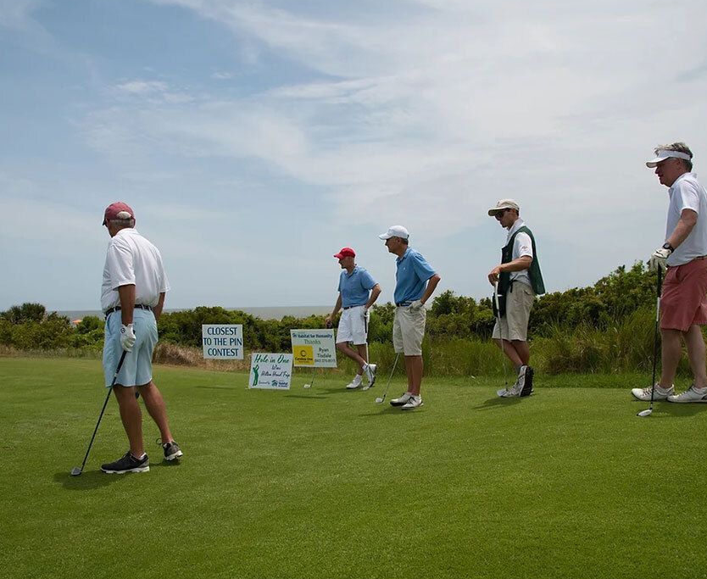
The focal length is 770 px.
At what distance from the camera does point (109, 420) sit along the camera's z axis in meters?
8.25

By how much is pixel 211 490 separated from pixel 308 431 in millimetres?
2225

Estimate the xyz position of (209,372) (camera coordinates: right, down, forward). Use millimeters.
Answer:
(-2731, 1580, 14651)

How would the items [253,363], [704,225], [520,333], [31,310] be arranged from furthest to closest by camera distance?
[31,310] > [253,363] > [520,333] > [704,225]

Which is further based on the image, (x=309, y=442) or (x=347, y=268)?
(x=347, y=268)

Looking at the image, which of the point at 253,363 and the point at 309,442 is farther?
the point at 253,363

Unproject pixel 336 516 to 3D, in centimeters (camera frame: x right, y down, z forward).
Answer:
(-9, 127, 430)

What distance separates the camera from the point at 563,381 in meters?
10.6

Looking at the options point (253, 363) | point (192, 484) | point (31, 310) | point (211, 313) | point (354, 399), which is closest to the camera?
point (192, 484)

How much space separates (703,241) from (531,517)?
3684mm

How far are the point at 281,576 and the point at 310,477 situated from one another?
1.76 metres

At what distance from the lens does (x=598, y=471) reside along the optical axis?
4469 millimetres

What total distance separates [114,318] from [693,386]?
15.8 ft

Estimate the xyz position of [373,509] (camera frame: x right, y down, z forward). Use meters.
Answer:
(0.11, 1.24, 4.35)

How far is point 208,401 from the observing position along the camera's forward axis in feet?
32.3

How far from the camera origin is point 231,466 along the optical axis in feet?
19.8

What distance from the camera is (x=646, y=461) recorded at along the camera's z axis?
4574mm

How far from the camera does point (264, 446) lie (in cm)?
679

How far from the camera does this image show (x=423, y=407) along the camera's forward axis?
8.52 metres

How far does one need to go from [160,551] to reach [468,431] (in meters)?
3.05

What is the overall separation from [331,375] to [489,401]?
6301 mm

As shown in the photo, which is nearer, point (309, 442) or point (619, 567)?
point (619, 567)

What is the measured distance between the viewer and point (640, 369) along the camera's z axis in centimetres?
1076
